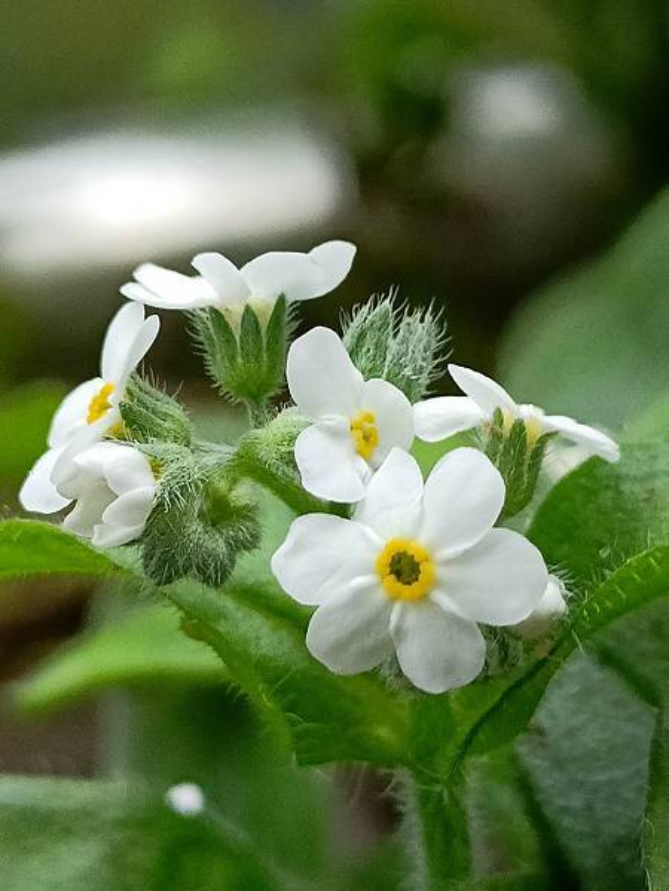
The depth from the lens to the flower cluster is 5cm.
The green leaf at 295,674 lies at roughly 6cm from the camera.
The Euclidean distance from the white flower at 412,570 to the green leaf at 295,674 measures 1cm.
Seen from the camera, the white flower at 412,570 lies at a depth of 5cm.
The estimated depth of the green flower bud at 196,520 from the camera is 6cm.
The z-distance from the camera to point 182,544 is 6cm.
